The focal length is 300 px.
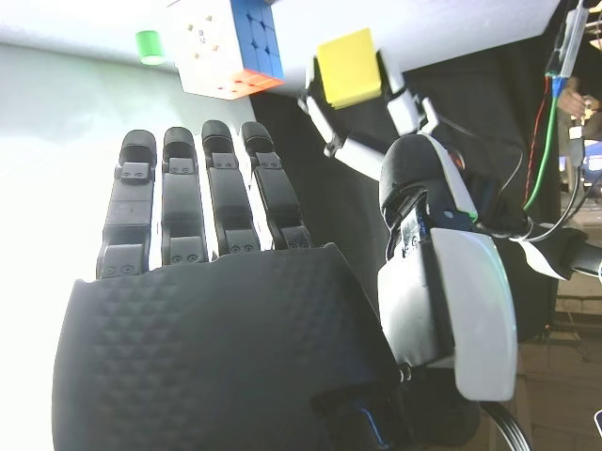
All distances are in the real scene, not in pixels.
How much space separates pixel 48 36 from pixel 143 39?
118 mm

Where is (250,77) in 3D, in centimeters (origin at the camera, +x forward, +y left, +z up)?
(35.4, 6.2, 19.8)

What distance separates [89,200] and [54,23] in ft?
0.732

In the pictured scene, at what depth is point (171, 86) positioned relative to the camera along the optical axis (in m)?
0.536

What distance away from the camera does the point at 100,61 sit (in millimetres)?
446

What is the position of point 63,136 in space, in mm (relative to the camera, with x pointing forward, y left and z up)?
(400, 333, 147)

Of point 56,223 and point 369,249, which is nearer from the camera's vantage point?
point 56,223

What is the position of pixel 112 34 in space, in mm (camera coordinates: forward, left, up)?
(385, 257, 282)

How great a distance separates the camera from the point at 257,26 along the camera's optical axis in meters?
0.356

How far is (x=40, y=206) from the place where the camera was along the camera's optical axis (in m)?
0.376

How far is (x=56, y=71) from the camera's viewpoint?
40.0 cm

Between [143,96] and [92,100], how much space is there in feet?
0.273

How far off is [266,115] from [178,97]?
30.7cm

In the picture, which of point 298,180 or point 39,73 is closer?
point 39,73

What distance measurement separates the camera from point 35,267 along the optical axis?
0.367 m

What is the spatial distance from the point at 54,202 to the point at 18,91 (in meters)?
0.150

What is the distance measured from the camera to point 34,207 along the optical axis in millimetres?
371

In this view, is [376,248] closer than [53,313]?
No

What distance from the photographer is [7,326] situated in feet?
1.110

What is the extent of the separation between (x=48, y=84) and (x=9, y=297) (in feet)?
0.955

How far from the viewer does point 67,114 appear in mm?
406
